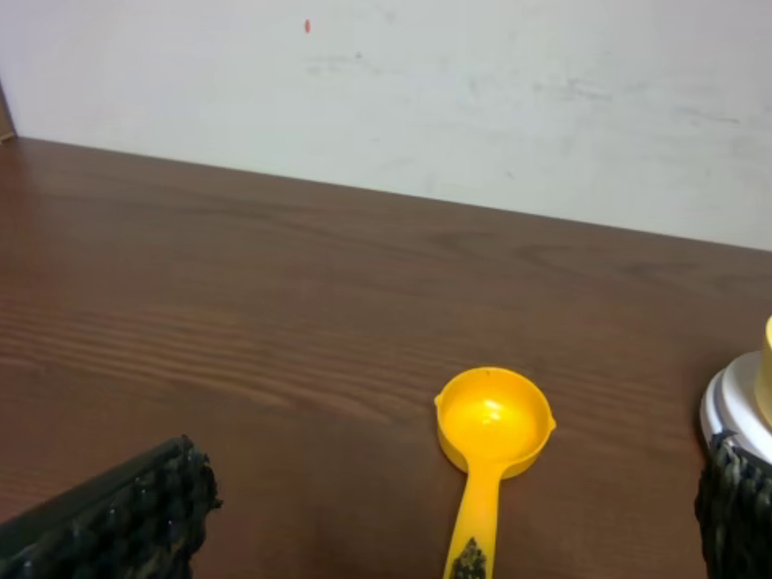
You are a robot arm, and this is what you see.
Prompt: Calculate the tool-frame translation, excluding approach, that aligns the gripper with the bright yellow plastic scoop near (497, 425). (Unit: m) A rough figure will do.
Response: The gripper should go 0.02 metres to the right and 0.14 metres down.

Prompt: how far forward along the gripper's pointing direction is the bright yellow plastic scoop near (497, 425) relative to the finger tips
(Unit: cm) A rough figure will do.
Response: About 18 centimetres.

